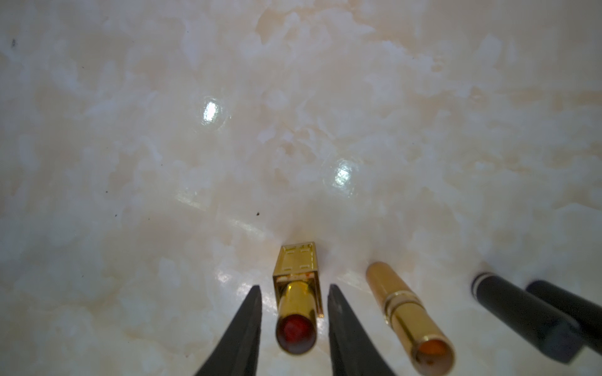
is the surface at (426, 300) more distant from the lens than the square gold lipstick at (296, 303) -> Yes.
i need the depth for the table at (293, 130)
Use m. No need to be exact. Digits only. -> 0.13
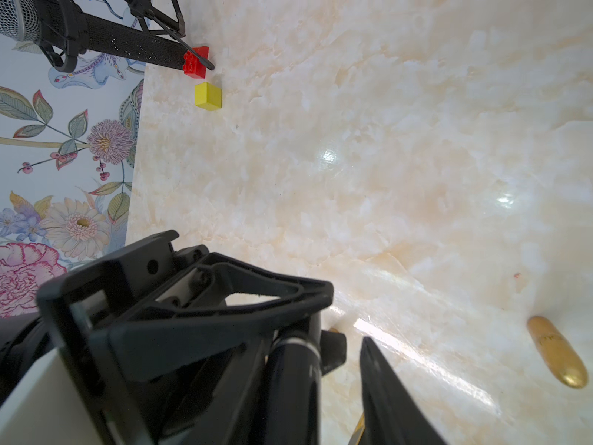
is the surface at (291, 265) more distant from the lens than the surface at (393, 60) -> Yes.
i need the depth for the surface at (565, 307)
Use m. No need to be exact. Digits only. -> 0.19
